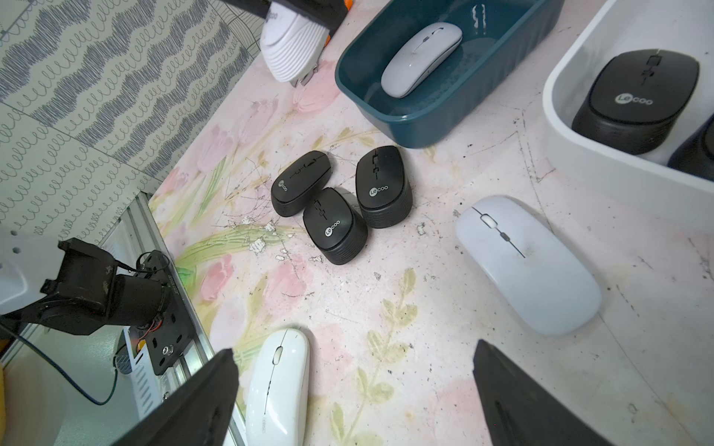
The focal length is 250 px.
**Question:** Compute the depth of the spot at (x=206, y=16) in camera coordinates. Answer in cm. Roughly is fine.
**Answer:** Roughly 51 cm

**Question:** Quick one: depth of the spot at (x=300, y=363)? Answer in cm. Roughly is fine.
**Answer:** Roughly 25 cm

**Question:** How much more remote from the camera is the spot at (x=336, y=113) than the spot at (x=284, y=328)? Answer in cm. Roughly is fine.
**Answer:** Roughly 11 cm

